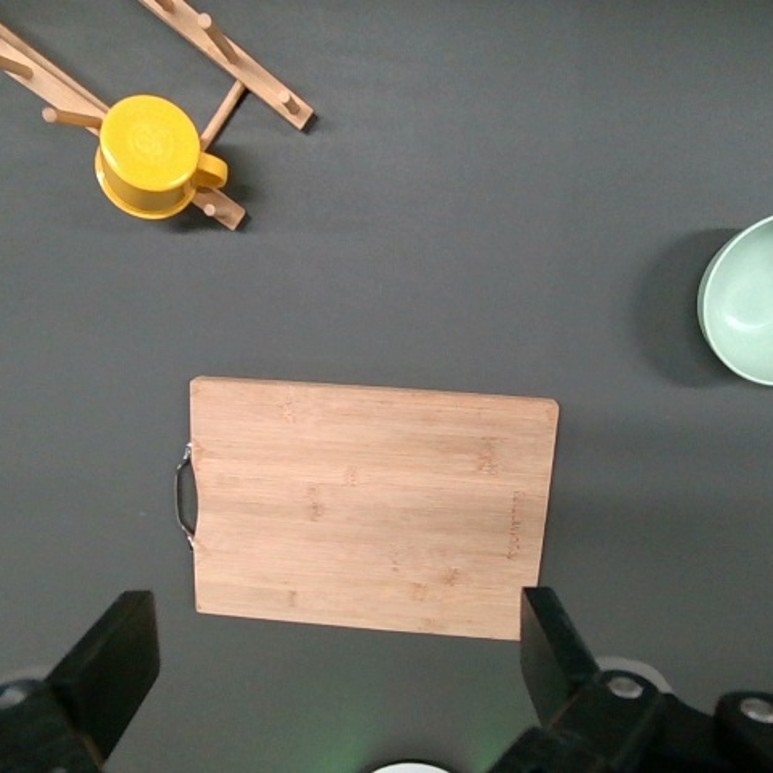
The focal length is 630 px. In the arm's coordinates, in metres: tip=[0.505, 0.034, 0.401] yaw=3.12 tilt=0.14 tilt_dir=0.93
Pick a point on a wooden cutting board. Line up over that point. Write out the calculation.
Wooden cutting board: pixel (363, 506)
Going straight down, the gripper lands at: (405, 372)
Gap right in the picture ≈ -0.039 m
Gap up in the picture ≈ -0.124 m
Picture right, in the arm's axes = (cos(yaw), sin(yaw)) = (cos(3.12), sin(3.12)) = (-1.000, 0.022)
Picture up, in the arm's axes = (-sin(yaw), cos(yaw)) = (-0.022, -1.000)
Move = gap right × picture right + gap up × picture up = -0.039 × (-1.000, 0.022) + (-0.124) × (-0.022, -1.000) = (0.042, 0.123) m
New position = tip + move = (0.505, 0.034) + (0.042, 0.123) = (0.547, 0.157) m
Distance to move = √(0.042² + 0.123²) = 0.130 m
Lined up before moving (within 0.02 m)? 0.130 ≥ 0.02, so no
